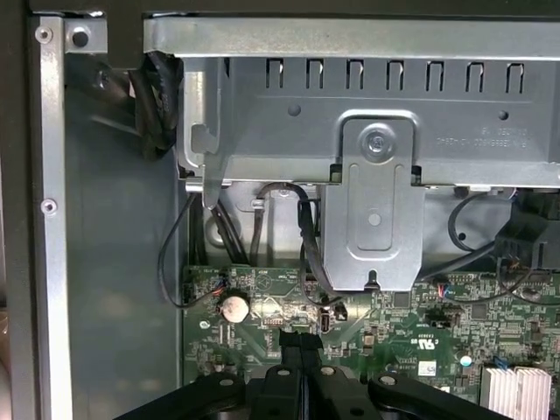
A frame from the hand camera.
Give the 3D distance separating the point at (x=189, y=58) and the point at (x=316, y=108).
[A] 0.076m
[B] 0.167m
[A] 0.076m
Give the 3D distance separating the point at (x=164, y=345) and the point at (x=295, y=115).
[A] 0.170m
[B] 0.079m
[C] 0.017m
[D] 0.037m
[A] 0.170m
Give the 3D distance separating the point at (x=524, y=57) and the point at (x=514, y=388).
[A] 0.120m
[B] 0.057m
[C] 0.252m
[C] 0.252m
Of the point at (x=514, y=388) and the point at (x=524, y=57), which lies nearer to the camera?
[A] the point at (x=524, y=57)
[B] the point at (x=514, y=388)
[A] the point at (x=524, y=57)
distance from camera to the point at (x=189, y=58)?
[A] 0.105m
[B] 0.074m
[A] 0.105m
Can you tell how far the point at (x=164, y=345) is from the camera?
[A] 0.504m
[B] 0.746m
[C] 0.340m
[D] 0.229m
[D] 0.229m
